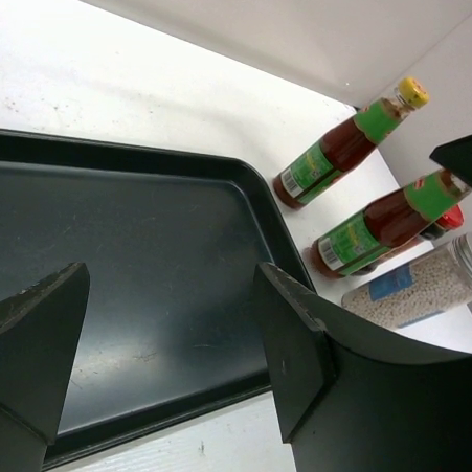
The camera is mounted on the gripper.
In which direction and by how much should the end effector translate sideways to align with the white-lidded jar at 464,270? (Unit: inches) 10.2 in right, more or less.
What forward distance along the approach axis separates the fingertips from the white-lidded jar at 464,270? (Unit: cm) The white-lidded jar at 464,270 is 12.0 cm ahead.
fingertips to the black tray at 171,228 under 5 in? No.
